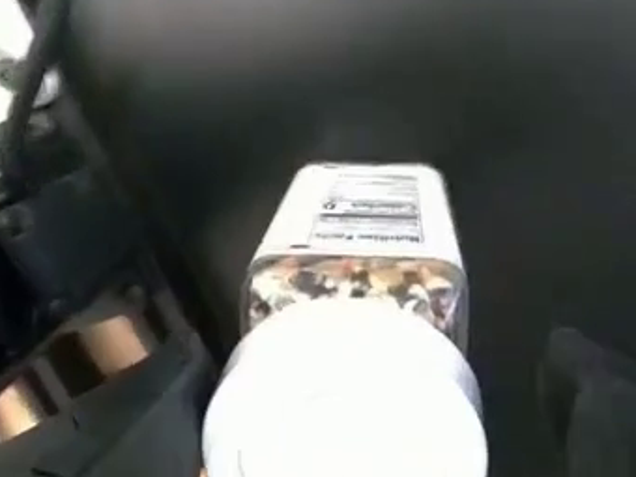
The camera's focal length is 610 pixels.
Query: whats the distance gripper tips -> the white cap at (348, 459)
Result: Roughly 29 millimetres.
